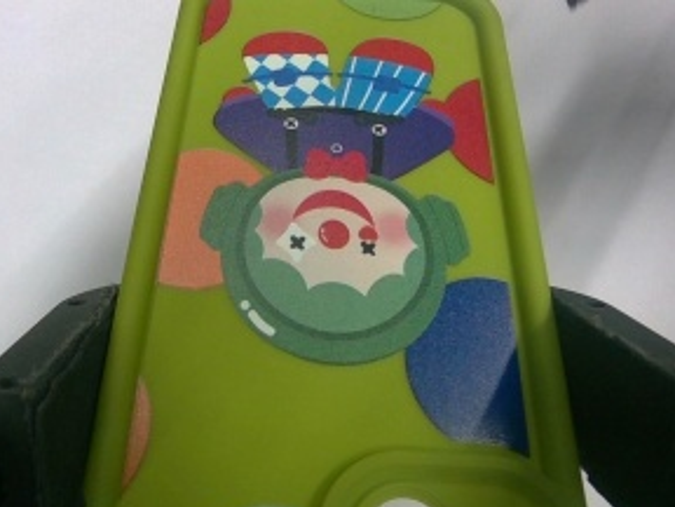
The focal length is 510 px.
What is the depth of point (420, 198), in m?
0.087
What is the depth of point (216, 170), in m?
0.089
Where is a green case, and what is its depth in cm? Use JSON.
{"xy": [333, 397], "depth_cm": 7.4}
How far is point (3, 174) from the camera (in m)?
0.206
